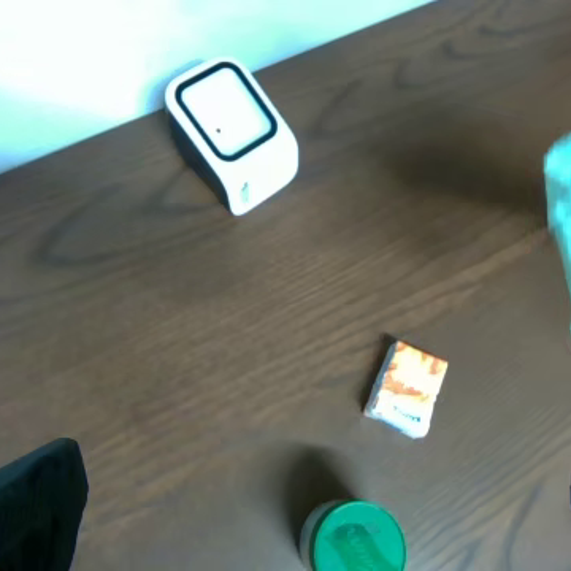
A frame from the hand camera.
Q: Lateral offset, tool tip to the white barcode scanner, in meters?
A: Taken left-right from the claw, the white barcode scanner is located 0.088 m to the left.
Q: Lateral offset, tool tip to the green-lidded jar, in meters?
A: Taken left-right from the claw, the green-lidded jar is located 0.018 m to the right.
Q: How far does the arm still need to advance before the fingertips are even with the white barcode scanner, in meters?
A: Projected onto the approach axis, the distance from the fingertips to the white barcode scanner comes to 0.422 m.
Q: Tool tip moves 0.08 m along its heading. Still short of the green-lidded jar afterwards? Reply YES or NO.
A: YES
